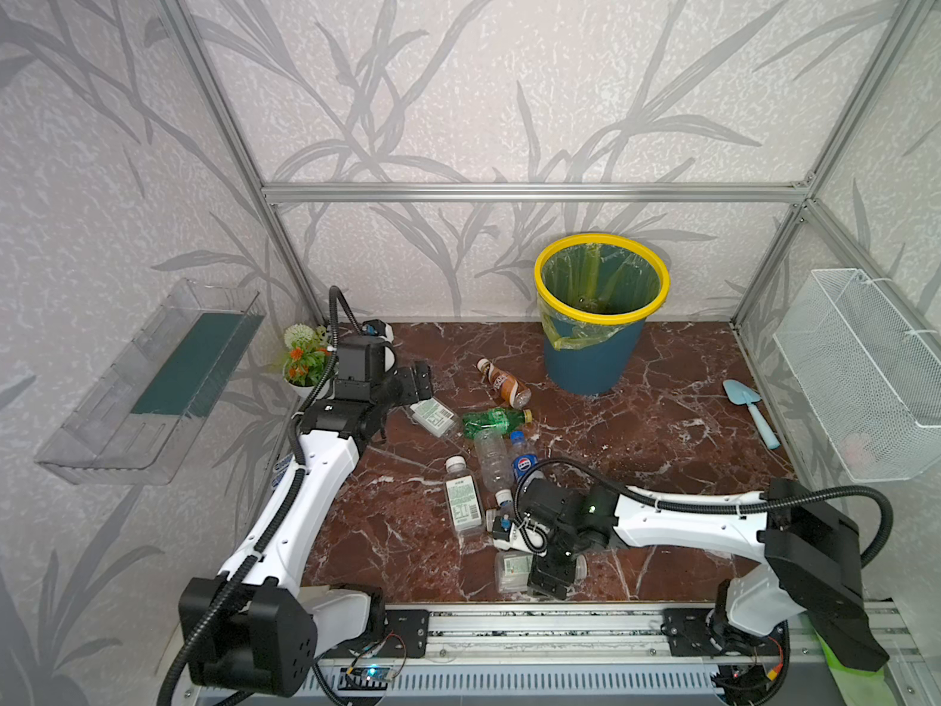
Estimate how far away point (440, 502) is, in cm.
90.2
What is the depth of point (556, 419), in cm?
104.0
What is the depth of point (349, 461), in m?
0.536
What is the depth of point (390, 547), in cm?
84.9
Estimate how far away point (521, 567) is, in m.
0.765
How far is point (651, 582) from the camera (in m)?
0.809
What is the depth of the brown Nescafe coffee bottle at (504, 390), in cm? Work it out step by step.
Real size: about 13.8 cm
Edge pixels: (482, 374), (527, 405)
Apparent size = sqrt((527 - 482)^2 + (405 - 374)^2) = 55 px
Focal length: about 440 px
Depth = focal length * real size / apparent size = 440 * 13.8 / 55 = 110.4 cm
